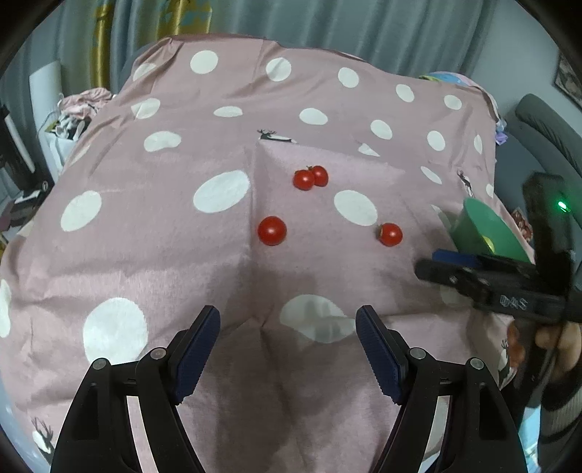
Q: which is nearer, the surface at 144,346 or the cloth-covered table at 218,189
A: The surface at 144,346
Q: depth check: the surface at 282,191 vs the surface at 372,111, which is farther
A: The surface at 372,111
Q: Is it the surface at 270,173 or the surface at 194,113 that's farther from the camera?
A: The surface at 194,113
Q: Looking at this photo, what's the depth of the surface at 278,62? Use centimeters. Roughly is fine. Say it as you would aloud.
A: Forty-two centimetres
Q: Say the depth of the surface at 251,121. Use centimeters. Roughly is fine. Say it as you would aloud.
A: Forty-one centimetres
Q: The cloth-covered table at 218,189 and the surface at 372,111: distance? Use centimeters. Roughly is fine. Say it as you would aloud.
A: Fifty-two centimetres
